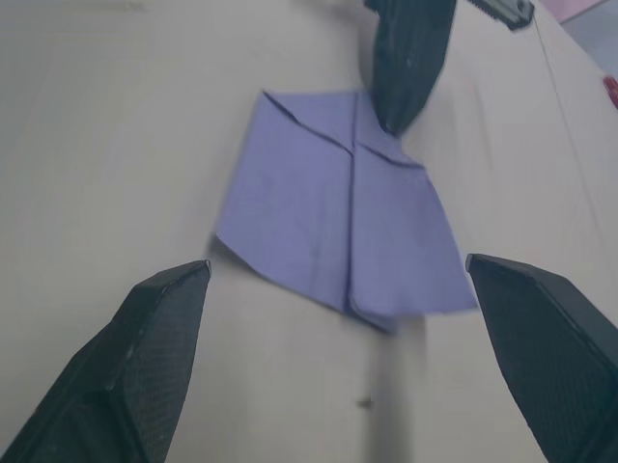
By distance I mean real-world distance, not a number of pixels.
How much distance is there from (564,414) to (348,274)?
0.079 metres

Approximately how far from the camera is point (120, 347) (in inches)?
2.42

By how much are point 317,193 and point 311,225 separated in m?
0.015

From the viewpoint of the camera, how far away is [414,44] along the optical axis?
174 mm

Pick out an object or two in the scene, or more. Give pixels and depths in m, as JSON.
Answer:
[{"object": "paper", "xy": [337, 198], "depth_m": 0.152}]

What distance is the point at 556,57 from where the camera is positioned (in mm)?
415

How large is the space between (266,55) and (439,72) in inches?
3.28

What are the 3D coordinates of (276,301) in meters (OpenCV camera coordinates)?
(-0.010, 0.023, 0.118)

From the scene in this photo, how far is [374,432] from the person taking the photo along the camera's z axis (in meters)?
0.117

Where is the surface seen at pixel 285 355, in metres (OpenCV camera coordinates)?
(-0.007, 0.038, 0.112)

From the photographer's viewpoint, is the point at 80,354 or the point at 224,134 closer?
the point at 80,354

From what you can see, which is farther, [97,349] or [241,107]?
[241,107]

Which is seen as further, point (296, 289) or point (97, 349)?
point (296, 289)

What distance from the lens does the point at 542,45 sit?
16.25 inches

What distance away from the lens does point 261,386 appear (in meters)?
0.103

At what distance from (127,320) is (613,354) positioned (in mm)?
80

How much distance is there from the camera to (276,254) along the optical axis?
125 mm

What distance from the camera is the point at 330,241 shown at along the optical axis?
13.9 cm
